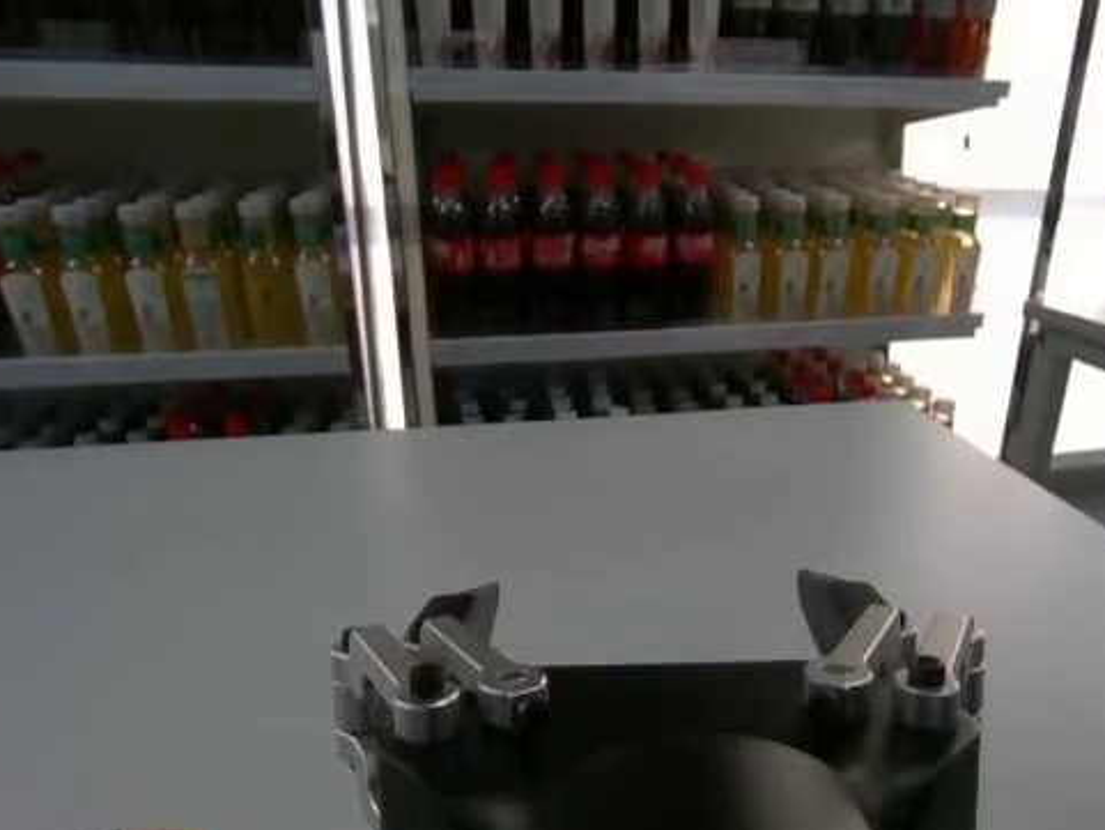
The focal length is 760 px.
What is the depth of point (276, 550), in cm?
42.6
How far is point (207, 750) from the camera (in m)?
0.29
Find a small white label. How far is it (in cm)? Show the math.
Location: (81, 286)
Edges: (75, 271), (100, 353)
Size in pixels = sqrt((100 - 75)**2 + (353 - 271)**2) = 86 px
True size ~ 10.8 cm
Distance from the camera = focal length * true size / size in pixels = 760 * 10.8 / 86 = 95.4 cm
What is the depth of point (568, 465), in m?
0.54
